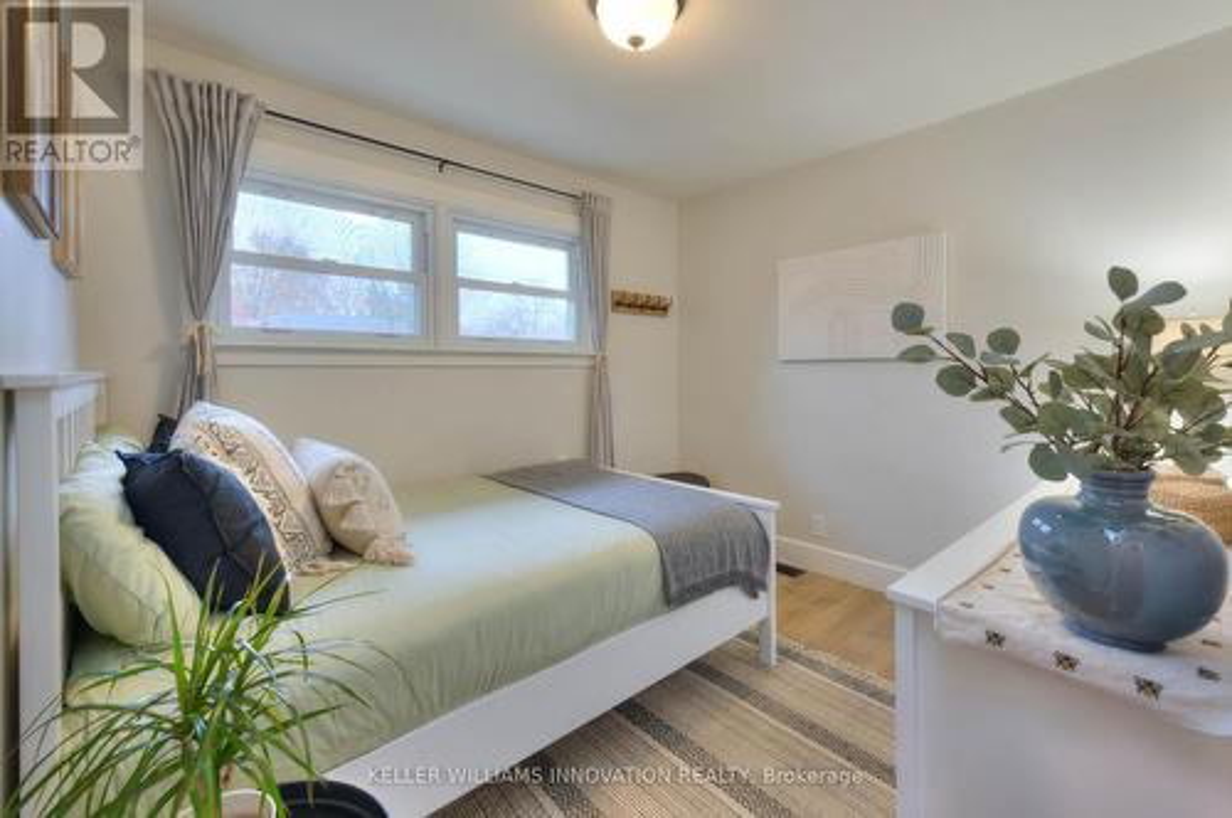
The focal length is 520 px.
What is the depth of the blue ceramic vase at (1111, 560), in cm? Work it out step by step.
Edges: (1022, 560), (1228, 560)
True span ≈ 27.4 cm
Span in the image = 1228 − 1022 = 206 px
Distance from the camera = focal length × true span ÷ span in the image = 520 × 27.4 ÷ 206 = 69.2 cm
